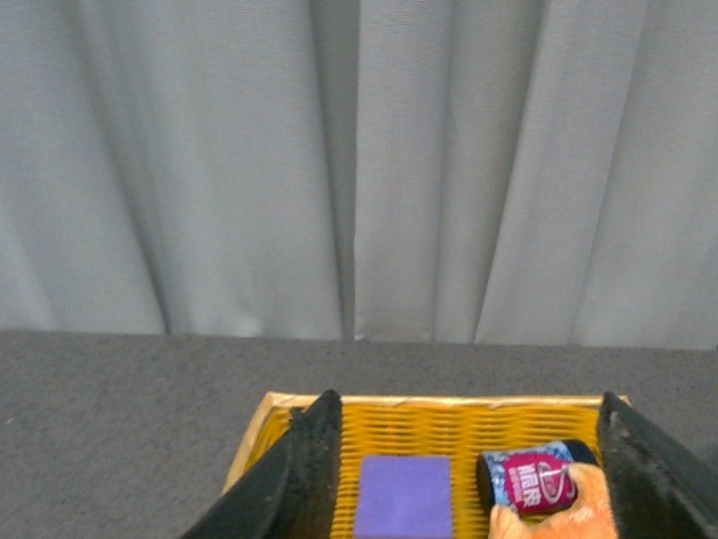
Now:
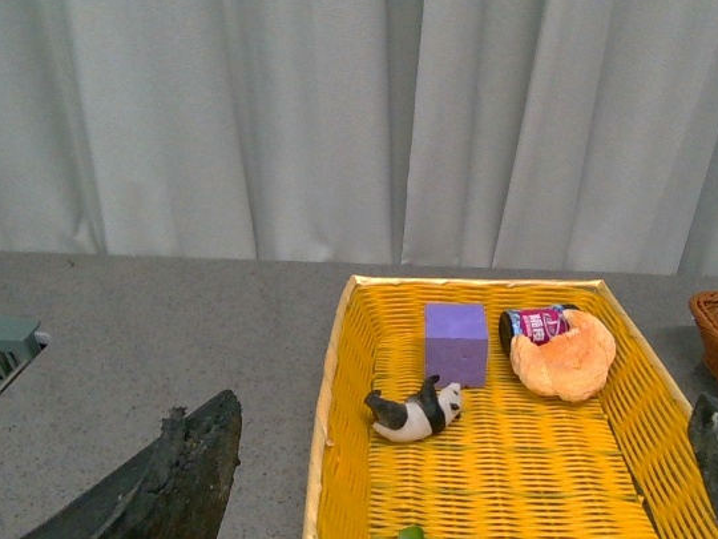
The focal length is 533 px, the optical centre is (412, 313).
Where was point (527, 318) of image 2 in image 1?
[515, 473]
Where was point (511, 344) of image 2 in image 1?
[491, 514]
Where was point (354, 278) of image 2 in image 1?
[270, 397]
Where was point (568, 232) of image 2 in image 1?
[576, 300]
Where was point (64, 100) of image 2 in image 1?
out of view
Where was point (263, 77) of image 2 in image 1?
[145, 99]
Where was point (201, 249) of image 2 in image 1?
[89, 322]
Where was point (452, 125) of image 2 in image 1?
[414, 168]
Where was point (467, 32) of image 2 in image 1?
[430, 35]
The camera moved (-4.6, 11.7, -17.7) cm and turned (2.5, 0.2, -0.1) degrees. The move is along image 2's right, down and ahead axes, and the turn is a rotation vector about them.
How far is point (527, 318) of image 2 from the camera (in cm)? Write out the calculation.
In image 1: (515, 473)
Lens distortion: small
With the camera's turn undone = (515, 473) rotated by (-2.5, -0.2, 0.1) degrees = (514, 499)
Disparity in y = 499 − 318 = 181 px
Pixels from centre = 499 − 313 = 186 px
Depth = (focal length × move down − pixels from centre × move ahead) / disparity = (533 × 11.7 − 186 × (-17.7)) / 181 = (6236.1 − (-3292.2)) / 181 = 9528.3 / 181 = 52.6 cm
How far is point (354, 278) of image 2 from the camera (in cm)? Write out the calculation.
In image 1: (270, 397)
Lens distortion: small
With the camera's turn undone = (270, 397) rotated by (-2.5, -0.2, 0.1) degrees = (267, 421)
Disparity in y = 421 − 278 = 143 px
Pixels from centre = 421 − 313 = 108 px
Depth = (focal length × move down − pixels from centre × move ahead) / disparity = (533 × 11.7 − 108 × (-17.7)) / 143 = (6236.1 − (-1911.6)) / 143 = 8147.7 / 143 = 57.0 cm
